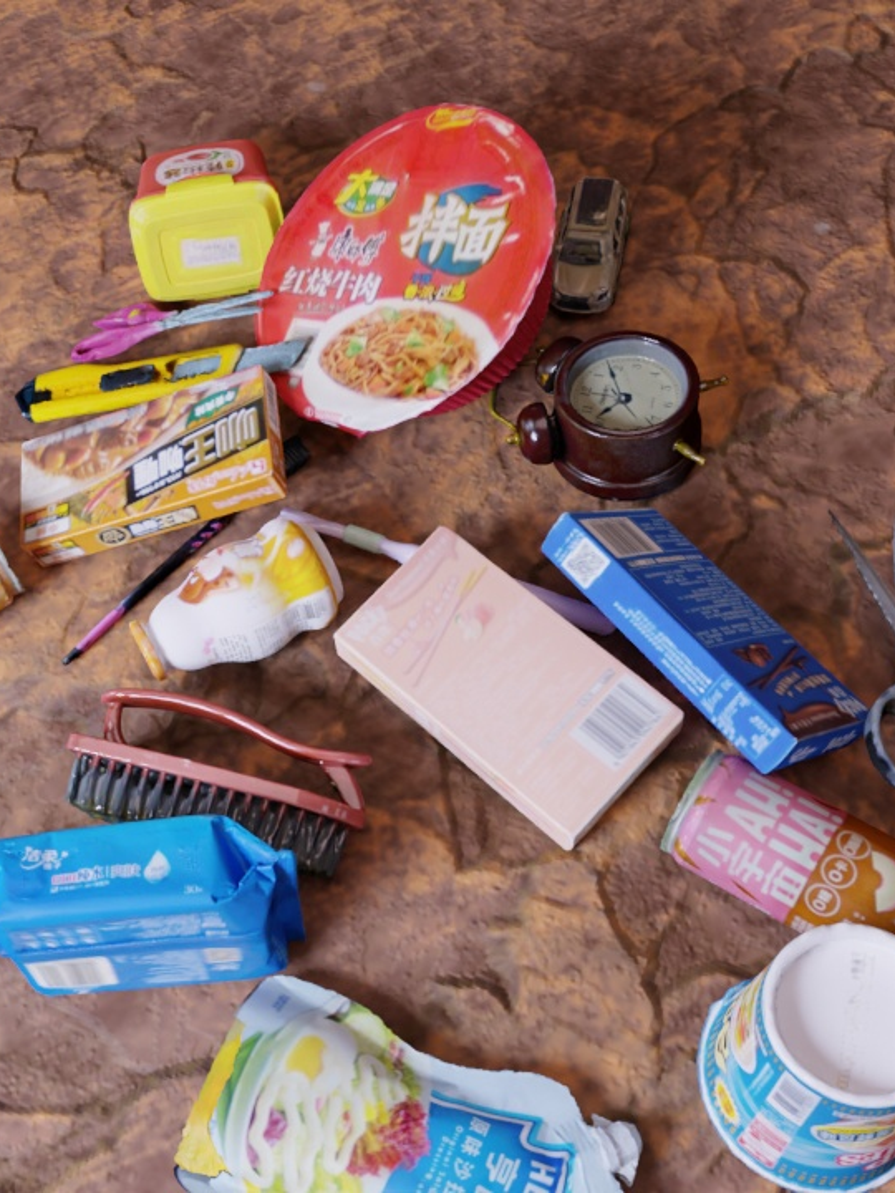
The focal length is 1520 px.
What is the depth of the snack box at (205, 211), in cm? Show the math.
Endpoints: (205, 143), (205, 300)
Physical size ≈ 9.6 cm
Apparent size = 300 − 143 = 157 px
Distance from the camera = focal length × physical size / apparent size = 1520 × 9.6 / 157 = 92.9 cm
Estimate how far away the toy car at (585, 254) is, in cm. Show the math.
Endpoints: (604, 177), (574, 315)
Physical size ≈ 8.4 cm
Apparent size = √((604 − 574)² + (315 − 177)²) = 141 px
Distance from the camera = focal length × physical size / apparent size = 1520 × 8.4 / 141 = 90.6 cm
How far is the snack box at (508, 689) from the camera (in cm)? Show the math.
Endpoints: (389, 577), (629, 784)
Physical size ≈ 15.7 cm
Apparent size = √((629 − 389)² + (784 − 577)²) = 317 px
Distance from the camera = focal length × physical size / apparent size = 1520 × 15.7 / 317 = 75.3 cm
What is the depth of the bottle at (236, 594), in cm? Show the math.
Endpoints: (142, 655), (330, 557)
Physical size ≈ 11.1 cm
Apparent size = √((330 − 142)² + (655 − 557)²) = 212 px
Distance from the camera = focal length × physical size / apparent size = 1520 × 11.1 / 212 = 79.6 cm
